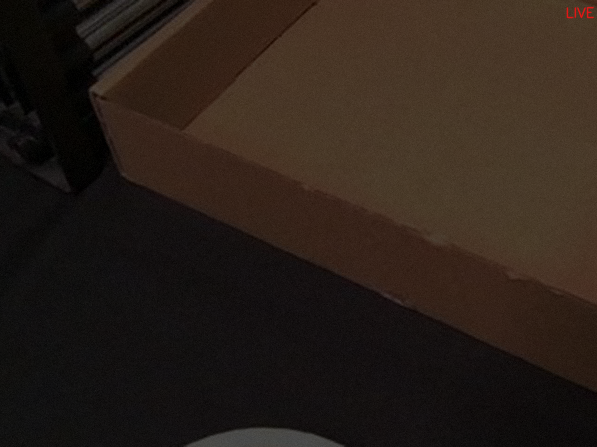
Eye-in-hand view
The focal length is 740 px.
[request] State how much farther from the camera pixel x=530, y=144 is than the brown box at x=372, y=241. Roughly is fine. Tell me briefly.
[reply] Pixel x=530, y=144 sits 2 inches further back.
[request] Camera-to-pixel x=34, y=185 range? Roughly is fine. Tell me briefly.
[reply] Estimated at 11 inches.
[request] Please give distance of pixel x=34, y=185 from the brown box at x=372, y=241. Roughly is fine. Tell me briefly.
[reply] They're about 5 inches apart.
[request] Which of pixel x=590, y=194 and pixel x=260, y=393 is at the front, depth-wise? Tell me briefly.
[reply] Pixel x=260, y=393 is nearer the lens.
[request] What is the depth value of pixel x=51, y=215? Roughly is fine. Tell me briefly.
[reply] Roughly 11 inches from the viewpoint.
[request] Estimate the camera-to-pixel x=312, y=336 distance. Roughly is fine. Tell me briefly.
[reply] 9 inches.
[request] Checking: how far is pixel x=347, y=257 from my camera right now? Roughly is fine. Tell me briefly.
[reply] Around 9 inches.
